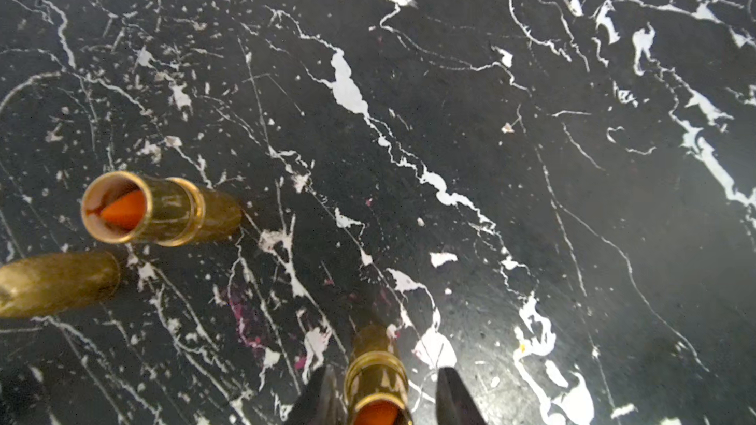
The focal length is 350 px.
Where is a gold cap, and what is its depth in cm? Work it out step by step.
Position in the image: (50, 283)
Opposite edges: (42, 255), (51, 314)
Span in pixels = sqrt((51 - 42)^2 + (314 - 255)^2) = 60 px
True span ≈ 1.8 cm
Depth = focal length * true span / span in pixels = 350 * 1.8 / 60 = 10.5 cm
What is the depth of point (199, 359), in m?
0.13
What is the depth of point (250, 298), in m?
0.14
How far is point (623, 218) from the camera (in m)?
0.15
